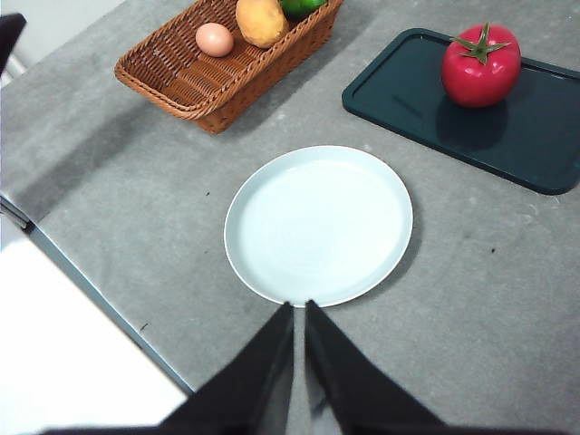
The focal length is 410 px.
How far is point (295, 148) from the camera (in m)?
0.480
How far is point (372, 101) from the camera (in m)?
0.489
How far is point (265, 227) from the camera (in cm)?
42.1
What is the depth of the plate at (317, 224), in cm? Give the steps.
True size ≈ 18.4 cm
Edge pixels: (224, 226), (411, 226)
Size in the image = 411 - 224 = 187 px
Distance from the camera = focal length × true size / size in the image = 410 × 18.4 / 187 = 40.3 cm
